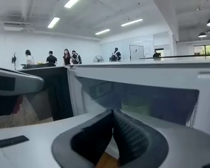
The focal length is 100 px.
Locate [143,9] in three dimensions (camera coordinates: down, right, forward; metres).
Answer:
(-4.178, 2.217, 4.151)

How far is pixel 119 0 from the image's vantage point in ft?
11.663

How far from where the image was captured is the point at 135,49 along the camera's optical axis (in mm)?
5294

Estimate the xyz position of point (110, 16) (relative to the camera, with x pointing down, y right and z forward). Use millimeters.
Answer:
(-4441, 324, 5282)

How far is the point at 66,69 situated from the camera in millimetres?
279

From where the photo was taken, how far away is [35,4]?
9.972ft

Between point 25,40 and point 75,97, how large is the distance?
22.347 ft

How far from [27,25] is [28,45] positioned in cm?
121.0

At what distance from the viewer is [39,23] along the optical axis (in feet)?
14.598

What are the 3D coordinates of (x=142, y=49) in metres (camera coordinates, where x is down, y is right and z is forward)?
(-2.161, 2.437, 5.632)

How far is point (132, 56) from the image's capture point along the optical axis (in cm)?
522.8

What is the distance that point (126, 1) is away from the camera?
11.943ft

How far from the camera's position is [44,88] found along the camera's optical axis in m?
0.255

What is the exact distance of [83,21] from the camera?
18.864ft
